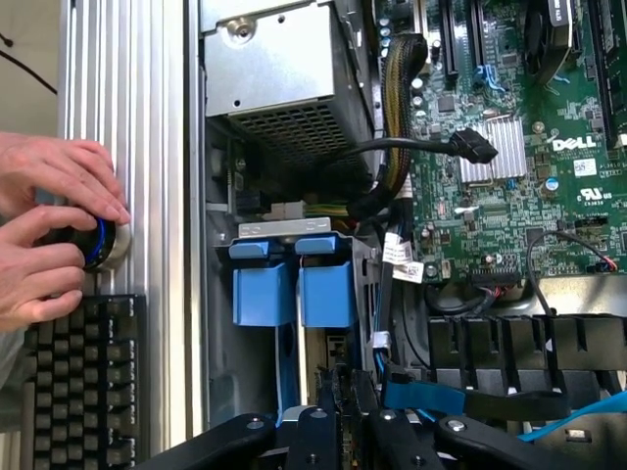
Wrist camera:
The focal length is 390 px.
Query: What distance separates the black knob at (98, 240) from the camera in centimeters? Roughly is fine. Answer in a sentence.
Result: The depth is 36 centimetres.
Query: What distance separates the dark keyboard at (83, 383) from the camera in centimeters? Roughly is fine. Answer in a sentence.
Result: The depth is 34 centimetres.
Query: What distance separates pixel (402, 321) from the camera in centimeters? Roughly is fine. Answer in a sentence.
Result: The depth is 30 centimetres.
Query: What distance separates pixel (355, 179) from the camera in centimeters? Roughly is fine. Answer in a sentence.
Result: The depth is 29 centimetres.
Query: What distance separates pixel (573, 125) from the camera in centimeters? Roughly is fine. Answer in a sentence.
Result: The depth is 27 centimetres.
Query: What distance separates pixel (469, 310) from the camera in centimeters? Roughly is fine. Answer in a sentence.
Result: The depth is 27 centimetres.
Query: depth check: pixel (60, 341) vs pixel (501, 93), which is farther
Answer in a sentence.
Result: My answer is pixel (60, 341).
Query: Distance of pixel (474, 387) from the lens in centimeters? Roughly is fine. Tell me briefly.
Result: Close to 20 centimetres.
